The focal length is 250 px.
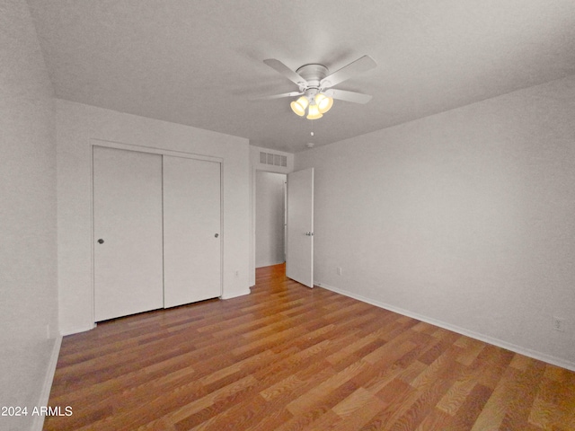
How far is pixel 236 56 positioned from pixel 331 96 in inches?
31.5

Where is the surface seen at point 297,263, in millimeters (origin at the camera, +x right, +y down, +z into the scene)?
(193, 898, 4594)

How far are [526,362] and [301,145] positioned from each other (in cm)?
376

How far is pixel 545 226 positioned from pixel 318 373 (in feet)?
7.86

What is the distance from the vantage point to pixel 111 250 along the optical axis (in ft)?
9.53

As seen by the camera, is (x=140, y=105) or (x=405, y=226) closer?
(x=140, y=105)

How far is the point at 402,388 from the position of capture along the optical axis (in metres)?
1.87

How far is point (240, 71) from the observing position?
2021 millimetres

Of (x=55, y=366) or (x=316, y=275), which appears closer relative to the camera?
(x=55, y=366)

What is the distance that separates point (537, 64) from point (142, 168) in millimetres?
4017

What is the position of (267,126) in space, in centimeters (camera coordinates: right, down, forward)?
(-27, -120, 331)

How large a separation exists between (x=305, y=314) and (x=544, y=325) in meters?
2.32

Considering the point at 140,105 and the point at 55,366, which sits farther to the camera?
the point at 140,105

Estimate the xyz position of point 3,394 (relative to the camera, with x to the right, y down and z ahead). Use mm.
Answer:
(-1159, 731, 1003)

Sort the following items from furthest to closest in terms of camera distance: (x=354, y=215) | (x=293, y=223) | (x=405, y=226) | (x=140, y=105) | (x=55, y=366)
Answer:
(x=293, y=223) → (x=354, y=215) → (x=405, y=226) → (x=140, y=105) → (x=55, y=366)

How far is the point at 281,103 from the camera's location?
2.61 m

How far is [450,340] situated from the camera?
256 centimetres

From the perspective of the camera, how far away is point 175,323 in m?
2.91

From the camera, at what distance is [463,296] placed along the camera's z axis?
8.87ft

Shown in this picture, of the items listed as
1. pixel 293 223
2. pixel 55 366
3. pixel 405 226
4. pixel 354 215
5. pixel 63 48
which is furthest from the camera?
pixel 293 223

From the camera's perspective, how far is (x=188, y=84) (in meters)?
2.25

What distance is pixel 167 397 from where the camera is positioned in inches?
69.1

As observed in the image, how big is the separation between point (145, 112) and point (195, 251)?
6.15 ft
